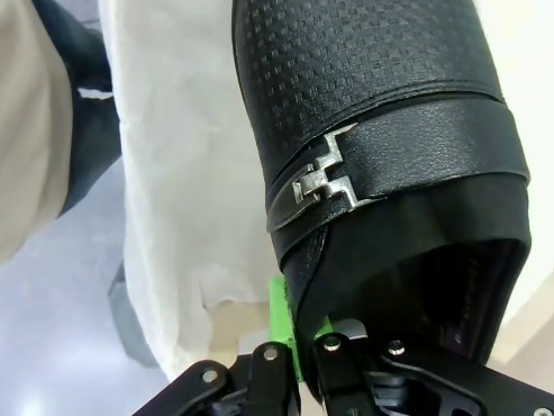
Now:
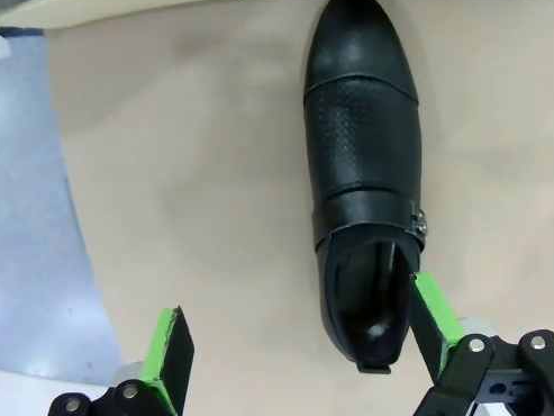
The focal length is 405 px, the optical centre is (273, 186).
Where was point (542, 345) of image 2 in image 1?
on the gripper
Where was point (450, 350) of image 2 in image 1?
on the gripper
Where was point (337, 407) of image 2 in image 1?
out of view
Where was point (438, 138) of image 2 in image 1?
hidden
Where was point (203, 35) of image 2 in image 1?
hidden
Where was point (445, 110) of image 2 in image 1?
hidden
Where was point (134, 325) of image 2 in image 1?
out of view
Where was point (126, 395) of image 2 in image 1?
on the gripper
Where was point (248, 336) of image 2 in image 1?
out of view
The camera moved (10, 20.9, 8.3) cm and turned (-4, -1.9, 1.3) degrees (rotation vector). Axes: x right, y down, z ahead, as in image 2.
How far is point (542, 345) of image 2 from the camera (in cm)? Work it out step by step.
In image 1: it moves with the camera, so can't triangulate
Depth ≈ 8.1 cm
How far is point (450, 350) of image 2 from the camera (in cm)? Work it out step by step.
In image 1: it moves with the camera, so can't triangulate
Depth ≈ 9.2 cm
